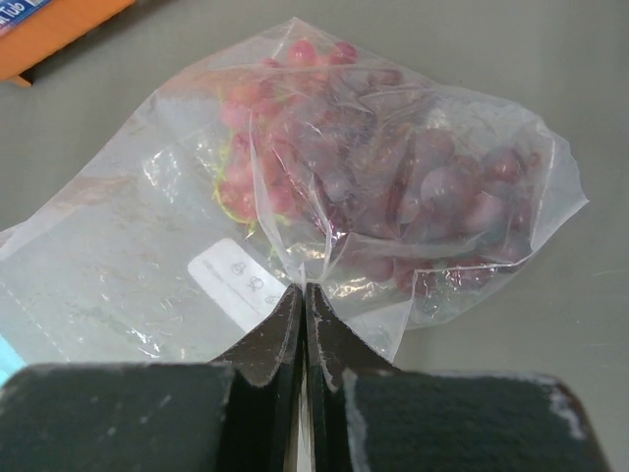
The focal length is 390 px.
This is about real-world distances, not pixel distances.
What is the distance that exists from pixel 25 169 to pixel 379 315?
422 millimetres

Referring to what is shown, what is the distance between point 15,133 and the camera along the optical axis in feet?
1.431

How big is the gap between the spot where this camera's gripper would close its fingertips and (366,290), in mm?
84

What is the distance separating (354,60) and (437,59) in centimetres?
5.5

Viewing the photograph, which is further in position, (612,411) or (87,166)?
(87,166)

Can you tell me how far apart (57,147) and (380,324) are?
0.382 metres

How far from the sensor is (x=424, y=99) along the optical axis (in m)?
0.240

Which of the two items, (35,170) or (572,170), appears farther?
(35,170)

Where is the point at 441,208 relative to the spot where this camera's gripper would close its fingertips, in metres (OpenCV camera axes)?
(0.075, -0.037, 0.066)

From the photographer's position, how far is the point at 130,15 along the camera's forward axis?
380mm

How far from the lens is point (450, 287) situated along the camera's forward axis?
0.716 ft

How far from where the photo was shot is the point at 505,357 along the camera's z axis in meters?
0.201

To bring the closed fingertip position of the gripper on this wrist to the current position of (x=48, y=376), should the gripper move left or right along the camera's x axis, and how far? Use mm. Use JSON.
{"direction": "left", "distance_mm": 20}

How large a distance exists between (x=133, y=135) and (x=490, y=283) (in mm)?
325

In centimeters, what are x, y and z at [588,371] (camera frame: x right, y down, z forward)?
(13.4, 6.4, 18.6)

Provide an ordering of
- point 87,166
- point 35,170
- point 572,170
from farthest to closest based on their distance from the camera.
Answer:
point 35,170, point 87,166, point 572,170

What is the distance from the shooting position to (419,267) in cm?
22.2

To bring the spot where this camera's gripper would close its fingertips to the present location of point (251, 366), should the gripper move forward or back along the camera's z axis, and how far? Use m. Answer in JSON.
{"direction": "back", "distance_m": 0.075}

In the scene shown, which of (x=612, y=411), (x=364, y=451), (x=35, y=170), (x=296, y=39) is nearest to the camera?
(x=364, y=451)

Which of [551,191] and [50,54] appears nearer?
[551,191]

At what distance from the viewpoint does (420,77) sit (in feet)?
0.799

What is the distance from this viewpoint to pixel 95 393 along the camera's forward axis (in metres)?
0.032

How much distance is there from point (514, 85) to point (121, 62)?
353 millimetres

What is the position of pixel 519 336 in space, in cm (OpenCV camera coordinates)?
(10.7, 5.1, 20.0)

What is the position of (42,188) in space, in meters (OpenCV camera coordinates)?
(-0.284, -0.053, 0.398)

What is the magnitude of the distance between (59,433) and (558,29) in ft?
0.911

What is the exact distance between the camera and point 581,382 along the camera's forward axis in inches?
7.34
